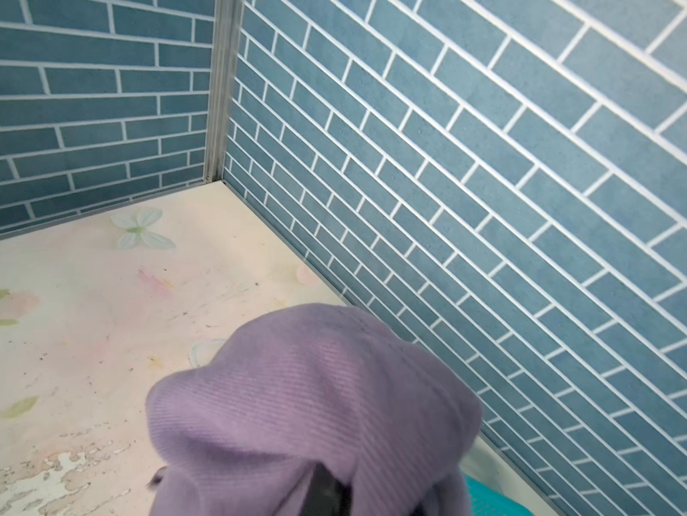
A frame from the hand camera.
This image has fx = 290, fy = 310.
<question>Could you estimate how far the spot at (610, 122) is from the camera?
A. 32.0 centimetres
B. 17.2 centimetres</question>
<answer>A</answer>
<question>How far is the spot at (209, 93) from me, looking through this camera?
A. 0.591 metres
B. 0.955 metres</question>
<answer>A</answer>
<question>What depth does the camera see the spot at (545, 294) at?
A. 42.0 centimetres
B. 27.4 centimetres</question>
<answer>A</answer>
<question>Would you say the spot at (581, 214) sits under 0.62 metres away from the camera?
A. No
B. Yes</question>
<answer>B</answer>
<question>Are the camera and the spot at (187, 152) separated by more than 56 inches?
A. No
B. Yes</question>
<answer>A</answer>
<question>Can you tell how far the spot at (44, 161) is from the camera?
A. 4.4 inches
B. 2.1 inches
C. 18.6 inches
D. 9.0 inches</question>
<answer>C</answer>
